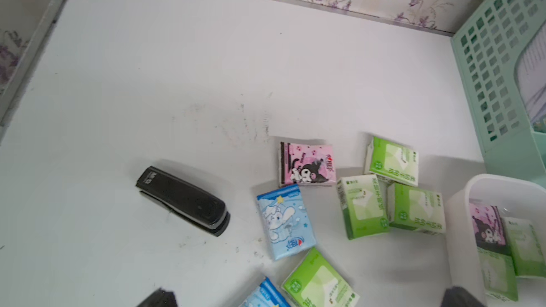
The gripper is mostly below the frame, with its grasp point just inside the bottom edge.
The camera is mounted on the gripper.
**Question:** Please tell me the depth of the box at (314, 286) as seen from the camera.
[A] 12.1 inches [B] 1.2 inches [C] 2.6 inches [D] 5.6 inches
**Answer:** [A] 12.1 inches

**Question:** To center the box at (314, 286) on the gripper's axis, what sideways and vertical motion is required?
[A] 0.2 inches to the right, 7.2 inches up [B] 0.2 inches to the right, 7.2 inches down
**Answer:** [B] 0.2 inches to the right, 7.2 inches down

